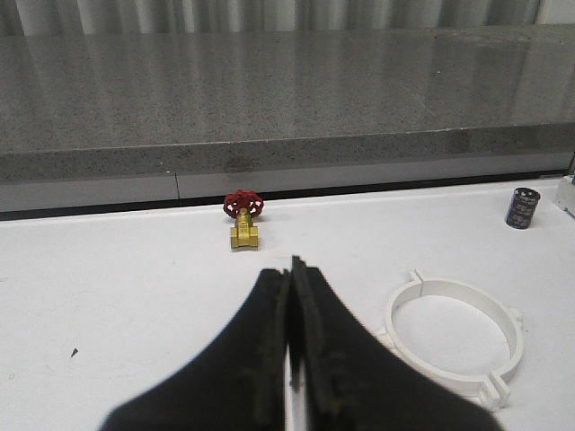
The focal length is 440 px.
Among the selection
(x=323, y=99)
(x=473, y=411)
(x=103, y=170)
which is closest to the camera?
(x=473, y=411)

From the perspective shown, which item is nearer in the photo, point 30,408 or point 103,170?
point 30,408

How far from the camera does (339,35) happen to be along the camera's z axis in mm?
1050

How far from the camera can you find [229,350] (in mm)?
78

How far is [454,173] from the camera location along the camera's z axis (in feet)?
2.12

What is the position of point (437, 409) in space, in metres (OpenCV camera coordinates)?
(0.021, 0.030, 0.062)

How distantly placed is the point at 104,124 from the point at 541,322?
57.5cm

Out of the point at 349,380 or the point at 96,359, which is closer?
the point at 349,380

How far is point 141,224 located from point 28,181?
14.9 cm

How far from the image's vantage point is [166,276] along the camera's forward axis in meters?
0.49

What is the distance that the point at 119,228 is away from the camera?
56.9cm

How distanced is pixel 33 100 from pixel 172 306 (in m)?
0.44

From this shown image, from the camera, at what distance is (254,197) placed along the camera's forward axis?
56.1 cm

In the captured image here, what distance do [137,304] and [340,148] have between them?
1.026 feet

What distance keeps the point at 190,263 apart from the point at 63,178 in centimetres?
20.7

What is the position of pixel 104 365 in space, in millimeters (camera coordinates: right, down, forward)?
(-165, 152, 399)

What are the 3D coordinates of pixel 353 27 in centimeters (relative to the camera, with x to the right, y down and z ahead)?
(16.4, -42.4, 111.5)

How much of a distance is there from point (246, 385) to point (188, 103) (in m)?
0.65

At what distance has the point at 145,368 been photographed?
0.40 m

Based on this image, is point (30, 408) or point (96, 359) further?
point (96, 359)

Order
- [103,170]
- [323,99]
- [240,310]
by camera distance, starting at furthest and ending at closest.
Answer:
[323,99]
[103,170]
[240,310]

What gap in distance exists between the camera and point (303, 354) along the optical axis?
93 millimetres

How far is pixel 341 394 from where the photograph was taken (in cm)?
6.4
